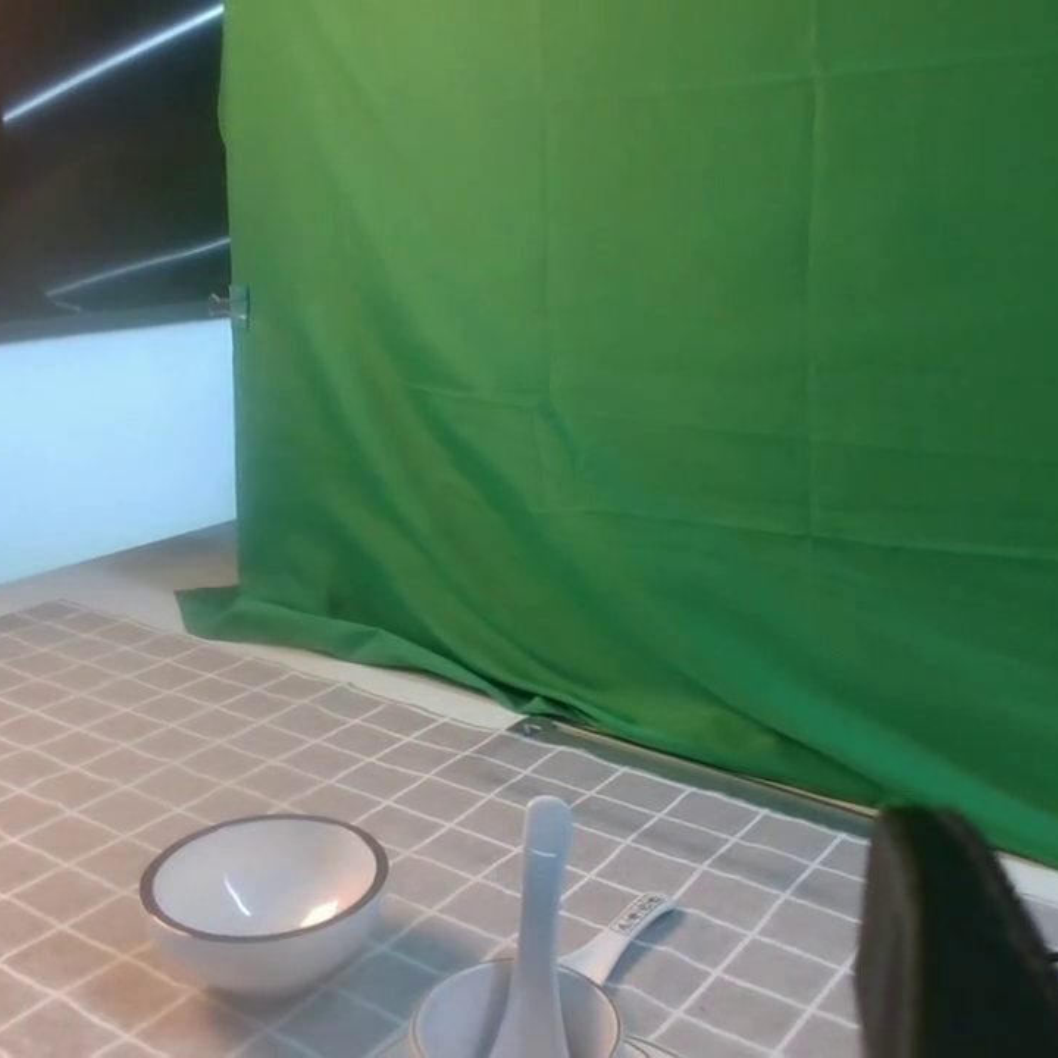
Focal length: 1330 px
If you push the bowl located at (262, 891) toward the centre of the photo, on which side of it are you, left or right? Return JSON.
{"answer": "left"}
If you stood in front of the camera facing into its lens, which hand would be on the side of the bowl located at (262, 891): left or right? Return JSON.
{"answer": "right"}
